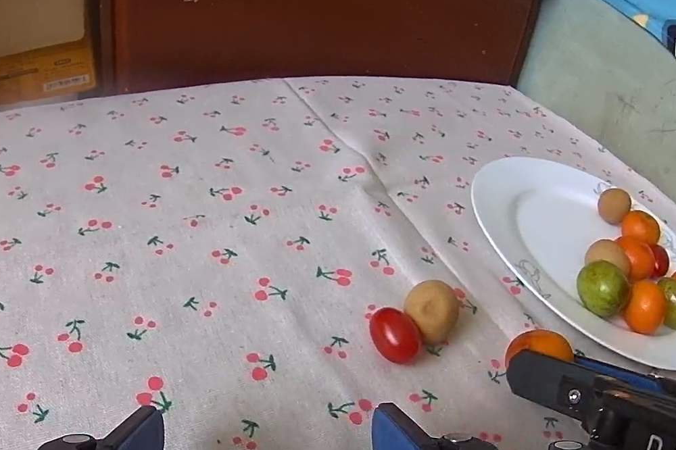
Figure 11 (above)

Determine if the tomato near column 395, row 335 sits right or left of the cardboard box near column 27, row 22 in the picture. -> right
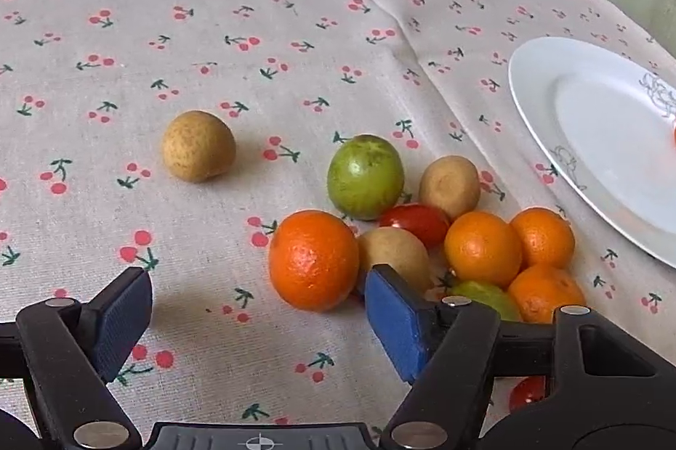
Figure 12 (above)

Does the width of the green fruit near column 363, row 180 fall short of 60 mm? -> Yes
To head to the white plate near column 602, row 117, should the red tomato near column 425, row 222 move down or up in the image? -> up
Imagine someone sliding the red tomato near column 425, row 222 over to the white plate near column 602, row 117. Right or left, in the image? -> right
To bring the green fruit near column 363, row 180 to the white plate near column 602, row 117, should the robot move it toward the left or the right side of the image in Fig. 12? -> right
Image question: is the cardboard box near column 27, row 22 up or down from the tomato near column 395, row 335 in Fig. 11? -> up
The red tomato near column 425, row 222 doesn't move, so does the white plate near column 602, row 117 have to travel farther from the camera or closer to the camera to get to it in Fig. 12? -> closer
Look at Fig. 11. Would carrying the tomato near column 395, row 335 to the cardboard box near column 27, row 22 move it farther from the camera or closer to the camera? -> farther
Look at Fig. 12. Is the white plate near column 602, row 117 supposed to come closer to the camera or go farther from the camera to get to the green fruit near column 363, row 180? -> closer
